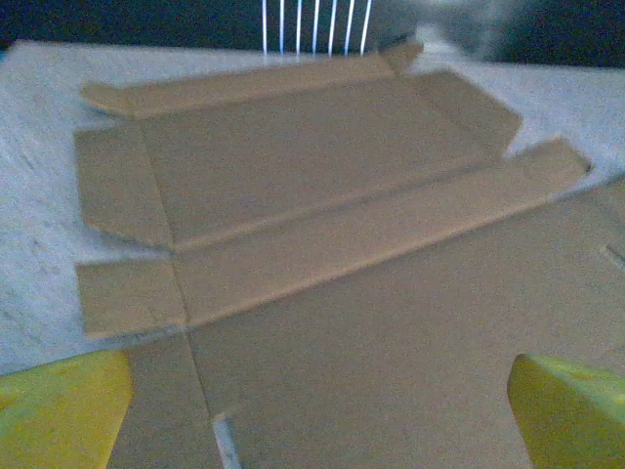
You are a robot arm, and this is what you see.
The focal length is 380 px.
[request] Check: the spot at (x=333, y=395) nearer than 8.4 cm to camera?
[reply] Nope.
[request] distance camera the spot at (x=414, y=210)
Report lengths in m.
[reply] 0.273
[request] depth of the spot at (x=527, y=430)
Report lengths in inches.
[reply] 3.3
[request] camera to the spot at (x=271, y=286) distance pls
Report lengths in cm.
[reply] 22.2
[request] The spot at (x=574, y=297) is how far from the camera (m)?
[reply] 0.233
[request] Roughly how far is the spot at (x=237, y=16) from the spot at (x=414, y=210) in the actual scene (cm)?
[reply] 28.8
